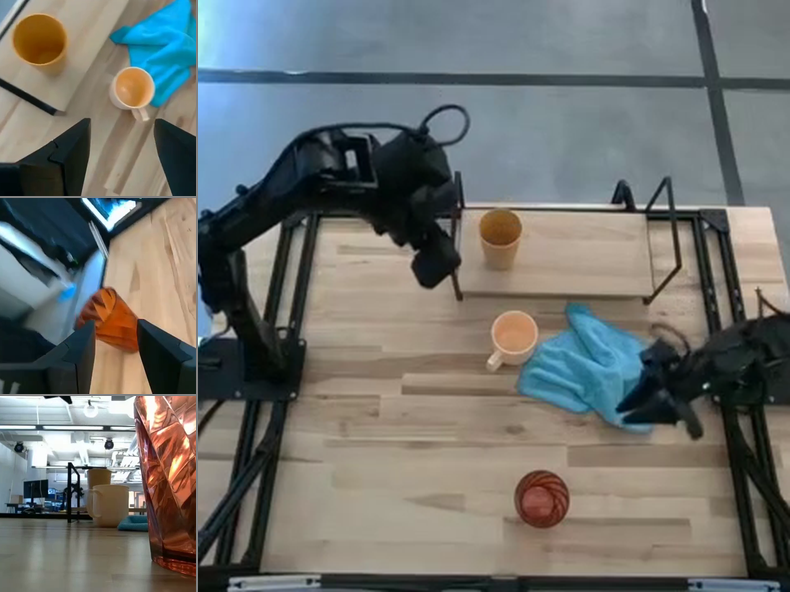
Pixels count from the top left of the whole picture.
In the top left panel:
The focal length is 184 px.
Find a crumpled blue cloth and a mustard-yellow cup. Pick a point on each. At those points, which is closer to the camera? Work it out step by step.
Crumpled blue cloth: pixel (170, 43), depth: about 47.0 cm
Mustard-yellow cup: pixel (39, 39), depth: about 34.9 cm
Comparison: 34.9 < 47.0
Closer to the camera: mustard-yellow cup
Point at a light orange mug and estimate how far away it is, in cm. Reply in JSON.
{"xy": [133, 89], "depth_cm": 44.6}
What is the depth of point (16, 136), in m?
0.414
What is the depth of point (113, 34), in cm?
47.7
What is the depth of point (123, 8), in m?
0.450
